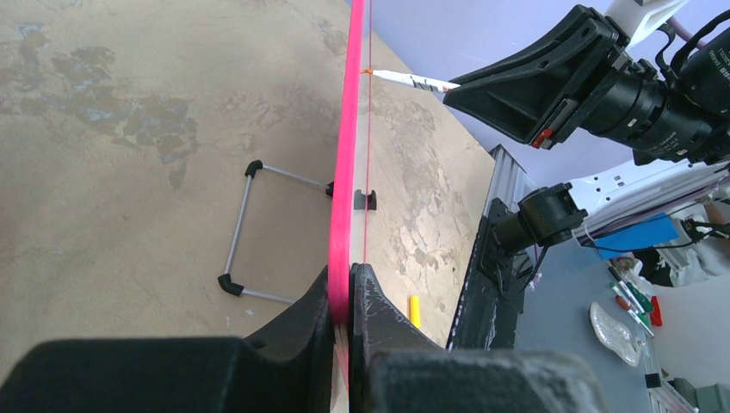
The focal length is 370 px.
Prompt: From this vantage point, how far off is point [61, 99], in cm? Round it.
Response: approx. 33 cm

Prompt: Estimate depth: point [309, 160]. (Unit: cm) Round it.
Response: approx. 49 cm

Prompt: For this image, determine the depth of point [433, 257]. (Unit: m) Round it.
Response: approx. 0.55 m

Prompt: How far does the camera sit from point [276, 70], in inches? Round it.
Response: approx. 21 in

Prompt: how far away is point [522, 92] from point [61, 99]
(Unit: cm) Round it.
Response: approx. 41 cm

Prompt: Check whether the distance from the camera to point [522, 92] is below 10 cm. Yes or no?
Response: no

